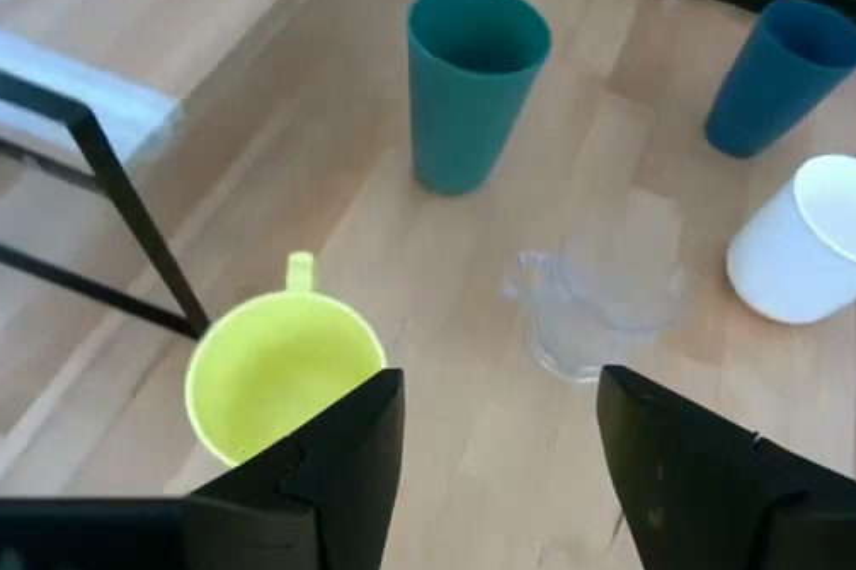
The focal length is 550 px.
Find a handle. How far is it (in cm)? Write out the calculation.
Pixel: (528, 276)
Edges: (504, 275), (552, 275)
Size in pixels = 552 - 504 = 48 px
Actual size ≈ 3.4 cm
Depth = focal length × actual size / size in pixels = 550 × 3.4 / 48 = 39.0 cm
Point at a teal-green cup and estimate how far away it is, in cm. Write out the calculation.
Pixel: (479, 33)
Edges: (410, 91), (526, 91)
Size in pixels = 526 - 410 = 116 px
Actual size ≈ 7.0 cm
Depth = focal length × actual size / size in pixels = 550 × 7.0 / 116 = 33.2 cm
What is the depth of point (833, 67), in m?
0.418
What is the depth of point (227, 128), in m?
0.417
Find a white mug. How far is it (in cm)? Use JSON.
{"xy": [834, 199], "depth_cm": 37.0}
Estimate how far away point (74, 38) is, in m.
0.242
